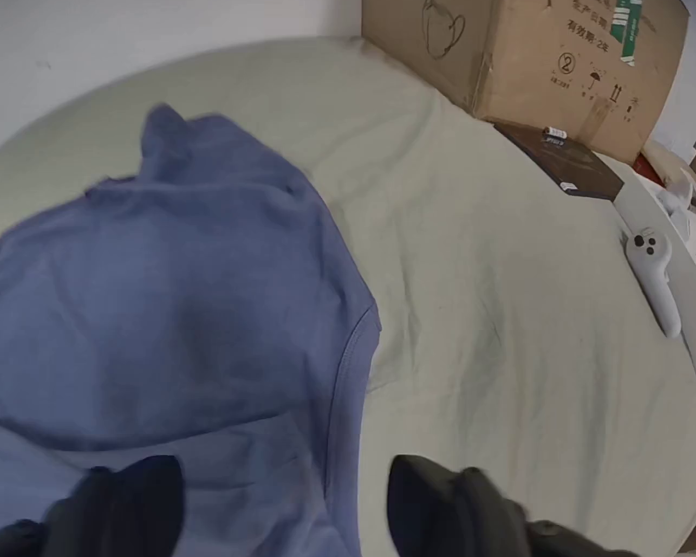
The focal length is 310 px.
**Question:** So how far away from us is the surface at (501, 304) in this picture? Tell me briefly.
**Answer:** The surface at (501, 304) has a depth from the camera of 21.5 centimeters.

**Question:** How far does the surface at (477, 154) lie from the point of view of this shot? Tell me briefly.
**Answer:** From the lens, the surface at (477, 154) is about 34.1 centimeters away.

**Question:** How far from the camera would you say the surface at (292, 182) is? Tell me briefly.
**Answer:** The surface at (292, 182) is at a depth of 26.0 centimeters.

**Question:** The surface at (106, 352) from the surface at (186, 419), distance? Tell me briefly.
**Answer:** Straight-line distance, the surface at (106, 352) to the surface at (186, 419): 9.2 centimeters.

